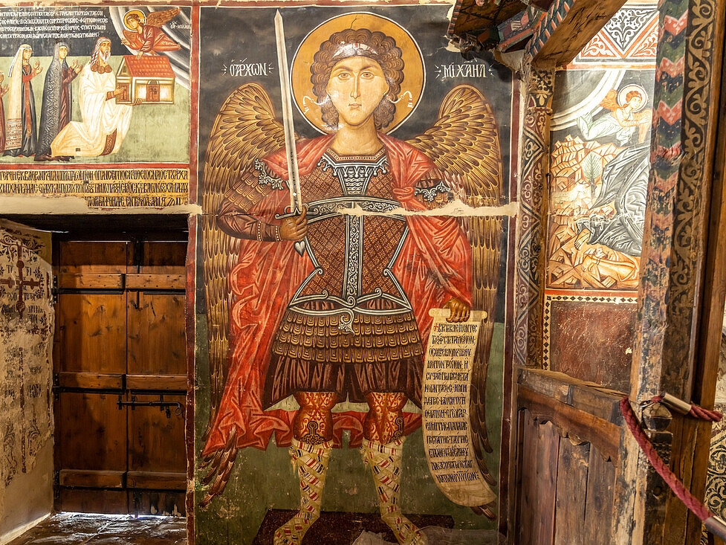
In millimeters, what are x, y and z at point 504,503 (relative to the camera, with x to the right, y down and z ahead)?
(973, 1594, 3258)

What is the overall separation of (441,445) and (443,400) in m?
0.31

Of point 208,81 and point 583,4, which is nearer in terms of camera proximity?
point 583,4

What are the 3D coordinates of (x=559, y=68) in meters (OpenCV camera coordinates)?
(1.36, -1.42, 3.28)

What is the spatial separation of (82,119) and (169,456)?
110 inches

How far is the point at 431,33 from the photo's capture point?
3360mm

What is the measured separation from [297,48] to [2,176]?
234 cm

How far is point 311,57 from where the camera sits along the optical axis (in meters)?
3.37

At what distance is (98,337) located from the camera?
404 centimetres

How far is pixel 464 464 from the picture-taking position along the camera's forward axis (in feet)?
10.7

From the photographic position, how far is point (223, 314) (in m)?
3.34

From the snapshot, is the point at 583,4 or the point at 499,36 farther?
the point at 499,36

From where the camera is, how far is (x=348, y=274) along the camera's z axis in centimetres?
333

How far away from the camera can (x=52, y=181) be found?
3366mm

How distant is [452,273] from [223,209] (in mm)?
1695

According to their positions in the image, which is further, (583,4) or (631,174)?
(631,174)

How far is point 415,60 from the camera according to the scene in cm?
336

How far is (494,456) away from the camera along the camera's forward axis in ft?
10.7

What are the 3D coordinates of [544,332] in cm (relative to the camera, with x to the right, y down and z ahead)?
(126, 42, 329)

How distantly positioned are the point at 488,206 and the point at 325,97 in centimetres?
140

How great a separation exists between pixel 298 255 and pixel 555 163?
1.92m
